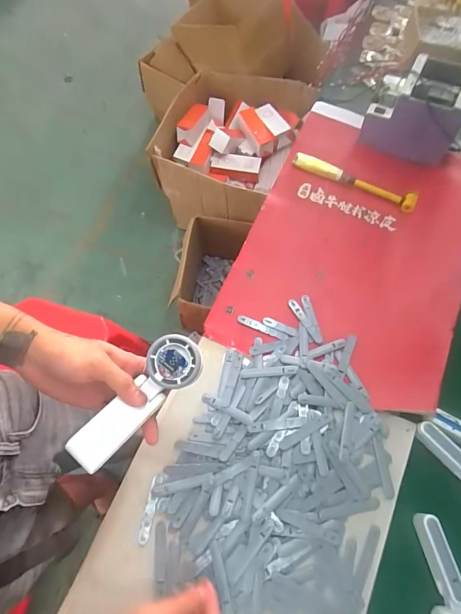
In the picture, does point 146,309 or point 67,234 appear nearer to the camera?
point 146,309

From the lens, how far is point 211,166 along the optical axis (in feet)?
4.438

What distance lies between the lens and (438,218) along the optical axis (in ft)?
2.332

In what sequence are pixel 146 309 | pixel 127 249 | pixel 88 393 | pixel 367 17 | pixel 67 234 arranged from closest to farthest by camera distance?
1. pixel 88 393
2. pixel 367 17
3. pixel 146 309
4. pixel 127 249
5. pixel 67 234

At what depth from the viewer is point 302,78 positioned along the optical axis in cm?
136.0

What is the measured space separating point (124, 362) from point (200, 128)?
121.8 cm

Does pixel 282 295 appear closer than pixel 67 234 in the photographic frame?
Yes

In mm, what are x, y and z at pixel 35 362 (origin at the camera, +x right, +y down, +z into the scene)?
(-197, 56, 370)

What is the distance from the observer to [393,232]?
2.409ft

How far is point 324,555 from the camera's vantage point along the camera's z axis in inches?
20.52

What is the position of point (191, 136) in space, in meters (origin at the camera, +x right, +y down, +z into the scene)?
(-0.148, -0.641, 1.374)

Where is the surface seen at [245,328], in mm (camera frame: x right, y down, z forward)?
(28, 38, 662)

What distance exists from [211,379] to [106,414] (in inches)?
10.36

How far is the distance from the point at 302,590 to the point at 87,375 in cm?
43.0

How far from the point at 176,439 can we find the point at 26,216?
1.794 metres

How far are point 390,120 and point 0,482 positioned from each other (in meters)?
0.912

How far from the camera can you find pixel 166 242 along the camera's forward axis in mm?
1588

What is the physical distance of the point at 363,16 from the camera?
3.306 ft

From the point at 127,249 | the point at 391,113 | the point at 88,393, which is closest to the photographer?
the point at 88,393

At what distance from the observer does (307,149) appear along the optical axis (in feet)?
2.762

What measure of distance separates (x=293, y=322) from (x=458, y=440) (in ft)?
1.024

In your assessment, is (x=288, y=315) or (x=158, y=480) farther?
(x=288, y=315)

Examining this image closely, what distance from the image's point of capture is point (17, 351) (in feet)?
1.220
